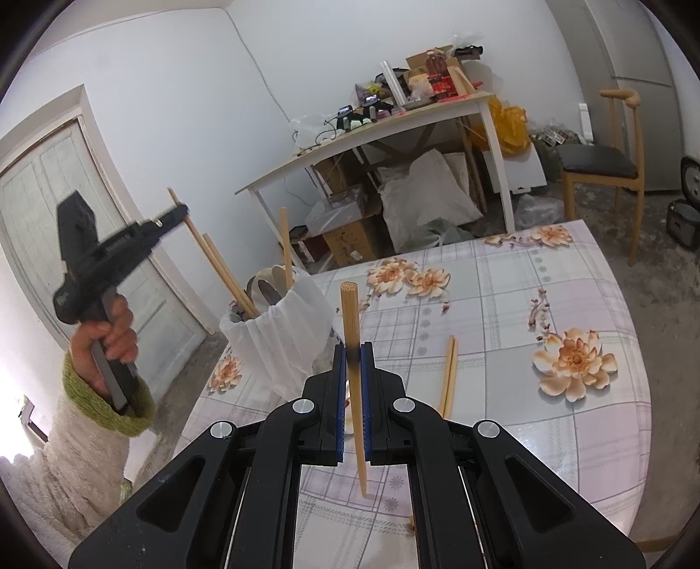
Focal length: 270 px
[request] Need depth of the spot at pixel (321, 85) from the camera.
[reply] Roughly 1.774 metres.
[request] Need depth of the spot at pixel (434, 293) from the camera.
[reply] Roughly 0.414 metres.
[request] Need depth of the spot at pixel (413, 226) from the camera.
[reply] Roughly 1.413 metres.
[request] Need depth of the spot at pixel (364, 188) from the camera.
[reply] Roughly 1.473 metres.
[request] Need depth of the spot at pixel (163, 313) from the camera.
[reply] Roughly 1.431 metres.
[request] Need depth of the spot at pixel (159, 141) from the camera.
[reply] Roughly 1.151 metres.
